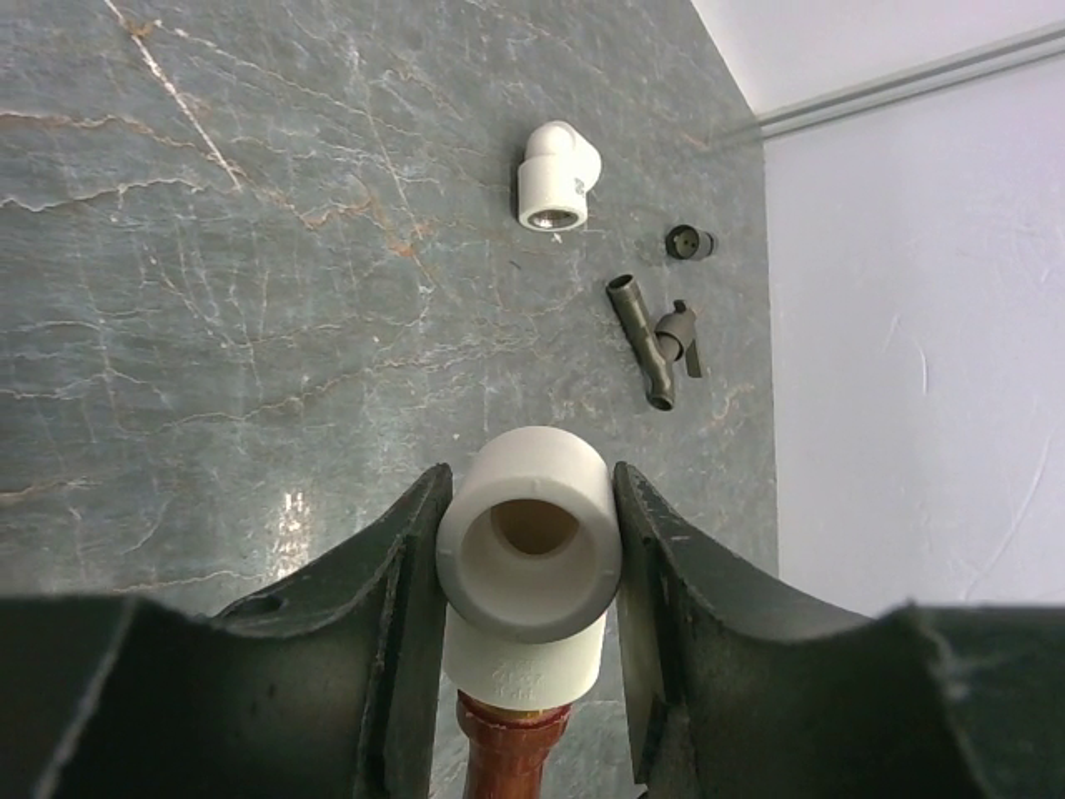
The white elbow fitting seen at column 559, row 170 length?
A. 10.6 centimeters B. 5.7 centimeters
Answer:
B. 5.7 centimeters
I need the width of the white elbow fitting seen at column 559, row 170.
A. 4.0 centimeters B. 1.9 centimeters
Answer:
A. 4.0 centimeters
which one closer to camera, the white elbow fitting seen at column 559, row 170 or the faucet?
A. the faucet B. the white elbow fitting
Answer:
B. the white elbow fitting
